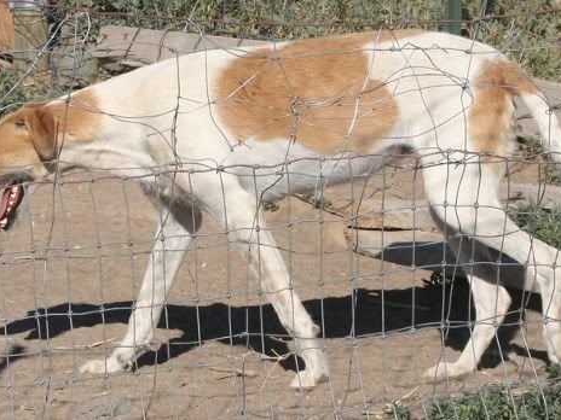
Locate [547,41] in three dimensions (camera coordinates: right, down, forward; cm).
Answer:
(184, -117, 891)

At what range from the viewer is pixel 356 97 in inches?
204

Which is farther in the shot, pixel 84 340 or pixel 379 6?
pixel 379 6

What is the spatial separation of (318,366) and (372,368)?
31 centimetres

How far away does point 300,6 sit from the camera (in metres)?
9.44

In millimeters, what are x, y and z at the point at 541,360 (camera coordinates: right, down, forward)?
(1079, 623, 5336)

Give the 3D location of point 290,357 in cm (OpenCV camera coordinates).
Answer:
(4, 63, 552)

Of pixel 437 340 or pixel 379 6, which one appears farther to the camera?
pixel 379 6

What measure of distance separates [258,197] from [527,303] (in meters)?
1.27

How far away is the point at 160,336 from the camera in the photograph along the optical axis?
5894 mm

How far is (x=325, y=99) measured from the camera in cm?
521

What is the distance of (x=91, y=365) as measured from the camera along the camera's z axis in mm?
5359

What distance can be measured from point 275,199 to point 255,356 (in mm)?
690

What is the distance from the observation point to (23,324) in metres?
5.89

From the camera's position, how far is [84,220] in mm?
7174

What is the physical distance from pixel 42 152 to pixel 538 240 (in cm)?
202

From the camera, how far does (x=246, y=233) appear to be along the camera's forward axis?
5.06 metres

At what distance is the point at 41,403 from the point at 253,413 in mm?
802

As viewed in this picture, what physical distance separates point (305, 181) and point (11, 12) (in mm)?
4318

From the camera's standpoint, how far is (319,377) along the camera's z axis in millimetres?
5057

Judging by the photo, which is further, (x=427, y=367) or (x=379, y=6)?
(x=379, y=6)
